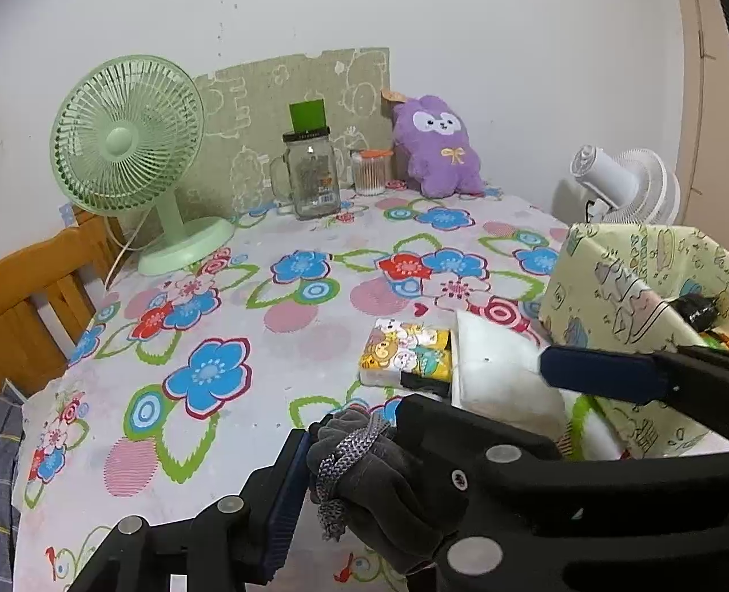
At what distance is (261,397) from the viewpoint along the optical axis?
0.814 feet

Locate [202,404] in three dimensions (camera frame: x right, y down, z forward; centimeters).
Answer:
(-12.9, 8.1, 24.7)

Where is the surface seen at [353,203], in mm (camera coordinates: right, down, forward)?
(-20, -158, 589)

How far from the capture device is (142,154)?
34.3cm

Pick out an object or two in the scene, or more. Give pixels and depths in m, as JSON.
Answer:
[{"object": "worktop", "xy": [275, 360], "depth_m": 0.281}, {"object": "dark grey glove", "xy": [378, 491], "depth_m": 0.088}]

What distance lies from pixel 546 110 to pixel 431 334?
29.87 inches

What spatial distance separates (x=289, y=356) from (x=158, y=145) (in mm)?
314

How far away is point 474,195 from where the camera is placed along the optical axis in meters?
0.58

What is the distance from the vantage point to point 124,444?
21.7cm

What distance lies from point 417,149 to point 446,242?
236 mm

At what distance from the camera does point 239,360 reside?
0.28 metres

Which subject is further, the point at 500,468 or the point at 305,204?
the point at 305,204

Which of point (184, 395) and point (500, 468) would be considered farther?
point (184, 395)

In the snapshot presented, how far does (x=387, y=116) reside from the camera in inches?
24.54

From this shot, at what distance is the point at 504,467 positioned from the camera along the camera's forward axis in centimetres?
5.8

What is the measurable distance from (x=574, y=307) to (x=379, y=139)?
0.54 meters

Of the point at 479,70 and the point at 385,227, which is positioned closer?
the point at 385,227

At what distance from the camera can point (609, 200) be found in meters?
0.66
